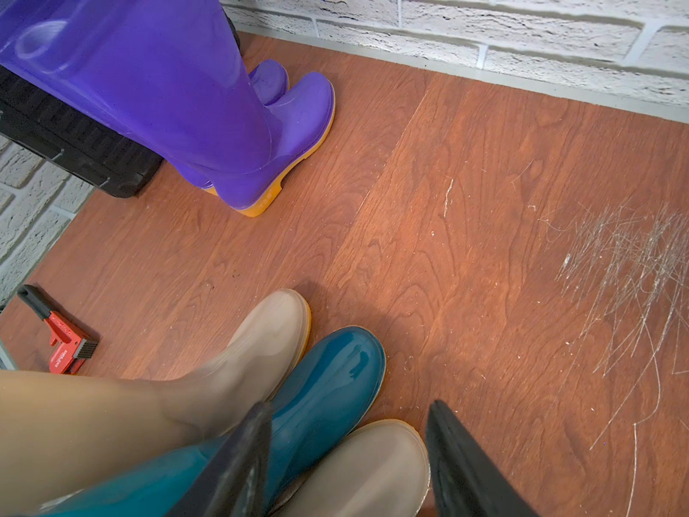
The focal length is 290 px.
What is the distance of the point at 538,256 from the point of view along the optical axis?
31.5 cm

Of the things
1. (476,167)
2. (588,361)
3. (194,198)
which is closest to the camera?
(588,361)

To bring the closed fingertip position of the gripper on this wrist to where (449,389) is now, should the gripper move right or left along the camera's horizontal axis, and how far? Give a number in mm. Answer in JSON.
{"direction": "right", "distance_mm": 107}

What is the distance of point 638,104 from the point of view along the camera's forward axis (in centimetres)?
34.7

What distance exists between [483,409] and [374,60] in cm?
48.4

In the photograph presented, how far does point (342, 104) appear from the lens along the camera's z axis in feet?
1.50

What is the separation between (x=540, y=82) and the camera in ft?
1.28

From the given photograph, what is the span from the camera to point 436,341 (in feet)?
1.04

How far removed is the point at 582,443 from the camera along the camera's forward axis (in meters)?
0.26

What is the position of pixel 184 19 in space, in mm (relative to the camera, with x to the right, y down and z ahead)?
(-128, -179, 232)

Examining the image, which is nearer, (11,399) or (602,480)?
(11,399)

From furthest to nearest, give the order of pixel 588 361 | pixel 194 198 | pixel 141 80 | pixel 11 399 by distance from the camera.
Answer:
pixel 194 198 > pixel 588 361 > pixel 141 80 > pixel 11 399

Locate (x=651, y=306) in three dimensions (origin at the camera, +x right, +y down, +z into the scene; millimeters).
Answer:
(297, 43, 275)

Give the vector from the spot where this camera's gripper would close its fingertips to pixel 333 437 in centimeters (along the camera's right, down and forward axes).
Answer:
(-1.3, 11.0, 18.4)

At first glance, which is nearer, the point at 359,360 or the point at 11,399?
the point at 11,399

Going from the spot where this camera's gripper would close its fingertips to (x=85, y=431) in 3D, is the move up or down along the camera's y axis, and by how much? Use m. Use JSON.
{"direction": "down", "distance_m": 0.053}

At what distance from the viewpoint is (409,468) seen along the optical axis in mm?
259

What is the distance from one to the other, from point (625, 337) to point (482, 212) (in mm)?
176

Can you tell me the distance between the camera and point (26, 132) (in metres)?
0.39

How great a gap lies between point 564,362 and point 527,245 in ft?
0.38

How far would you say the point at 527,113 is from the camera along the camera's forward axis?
37.0 centimetres

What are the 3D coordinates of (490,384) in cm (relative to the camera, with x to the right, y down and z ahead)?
(14.8, 11.8, 29.2)

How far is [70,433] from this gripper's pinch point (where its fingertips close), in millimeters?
198

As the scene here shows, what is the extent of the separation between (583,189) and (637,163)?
0.06 m

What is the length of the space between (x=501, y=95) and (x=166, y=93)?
0.40 meters

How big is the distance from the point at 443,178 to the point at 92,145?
522 millimetres
